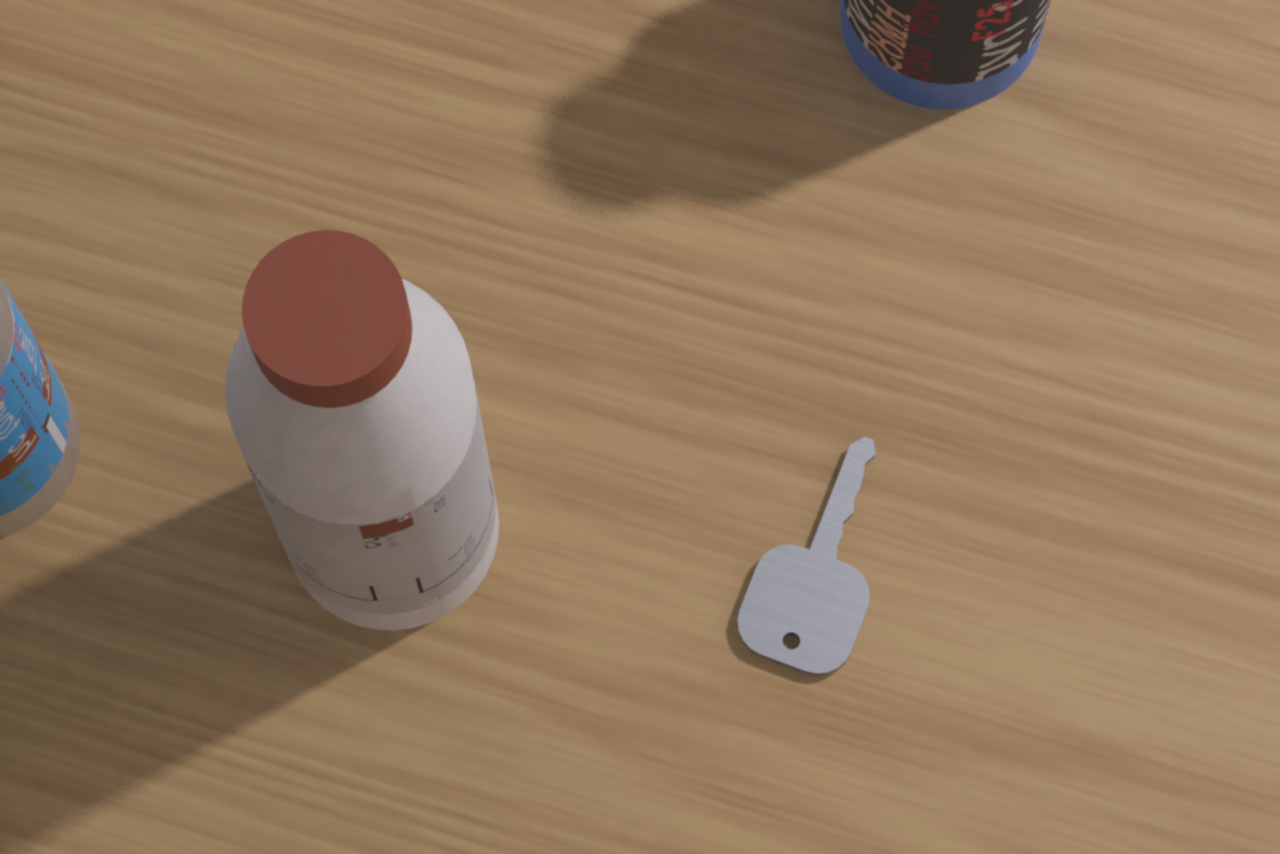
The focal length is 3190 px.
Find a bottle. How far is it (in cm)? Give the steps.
Position in the image: (362, 432)
Opposite edges: (252, 475), (474, 382)
Span in pixels = √((474 - 252)² + (475 - 382)²) = 241 px
Real span ≈ 4.7 cm
Depth = focal length × real span / span in pixels = 3190 × 4.7 / 241 = 62.2 cm
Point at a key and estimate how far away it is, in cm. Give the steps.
Position in the image: (811, 588)
Opposite edges: (782, 665), (869, 438)
Span in pixels = √((869 - 782)² + (665 - 438)²) = 243 px
Real span ≈ 5.6 cm
Depth = focal length × real span / span in pixels = 3190 × 5.6 / 243 = 73.5 cm
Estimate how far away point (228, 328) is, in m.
0.734
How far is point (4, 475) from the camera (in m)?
0.685
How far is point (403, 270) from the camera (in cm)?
73.8
